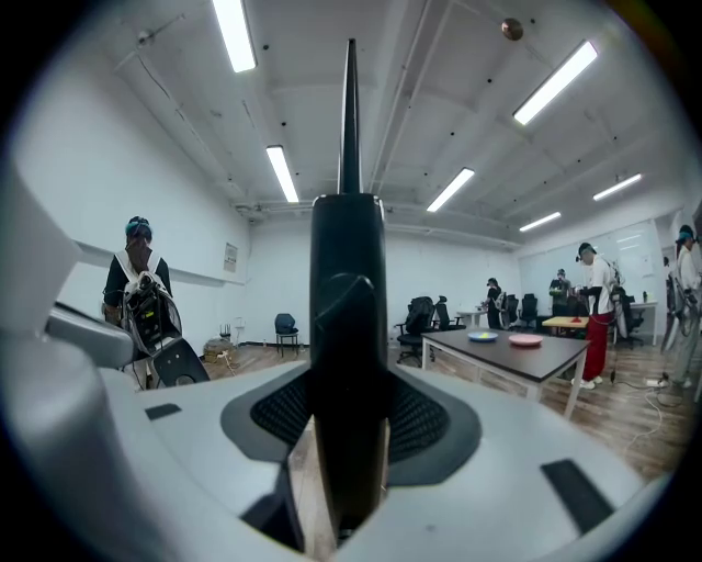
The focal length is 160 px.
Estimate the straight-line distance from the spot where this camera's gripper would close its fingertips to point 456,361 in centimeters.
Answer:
301.0

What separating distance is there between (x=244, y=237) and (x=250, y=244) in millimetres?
269

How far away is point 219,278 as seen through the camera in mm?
2613

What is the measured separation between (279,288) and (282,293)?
0.484 feet

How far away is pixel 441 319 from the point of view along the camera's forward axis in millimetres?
3301

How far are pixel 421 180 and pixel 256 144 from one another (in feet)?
9.84

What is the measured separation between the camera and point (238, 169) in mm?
2192

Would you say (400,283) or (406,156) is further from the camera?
(400,283)

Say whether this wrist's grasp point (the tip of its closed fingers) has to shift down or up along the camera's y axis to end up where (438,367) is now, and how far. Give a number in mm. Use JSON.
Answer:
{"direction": "down", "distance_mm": 1254}

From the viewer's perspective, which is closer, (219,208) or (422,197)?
(219,208)

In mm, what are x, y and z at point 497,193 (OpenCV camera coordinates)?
(3390, -2041, 2863)

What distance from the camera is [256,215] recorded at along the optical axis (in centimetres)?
334.1

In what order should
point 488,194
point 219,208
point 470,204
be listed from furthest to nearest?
point 470,204
point 488,194
point 219,208

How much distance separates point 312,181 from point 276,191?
0.78m

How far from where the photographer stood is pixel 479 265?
3878 millimetres

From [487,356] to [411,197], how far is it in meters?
3.61

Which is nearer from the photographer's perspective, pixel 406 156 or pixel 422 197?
pixel 406 156

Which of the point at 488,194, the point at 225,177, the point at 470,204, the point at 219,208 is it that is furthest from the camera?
the point at 470,204

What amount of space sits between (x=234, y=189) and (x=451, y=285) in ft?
16.85

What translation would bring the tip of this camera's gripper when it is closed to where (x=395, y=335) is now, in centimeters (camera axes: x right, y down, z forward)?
(94.0, 114.3, 335.0)

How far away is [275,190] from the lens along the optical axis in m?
2.93

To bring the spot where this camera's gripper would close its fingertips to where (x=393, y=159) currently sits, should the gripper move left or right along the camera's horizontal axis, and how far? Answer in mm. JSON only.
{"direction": "right", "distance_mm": 699}

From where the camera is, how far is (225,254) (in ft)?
8.98

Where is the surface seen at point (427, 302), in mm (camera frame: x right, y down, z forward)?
(1267, 369, 2658)

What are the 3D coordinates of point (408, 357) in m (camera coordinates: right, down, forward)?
(0.987, 1.354, 2.689)

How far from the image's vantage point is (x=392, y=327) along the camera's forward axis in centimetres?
348.1

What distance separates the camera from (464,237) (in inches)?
155.33
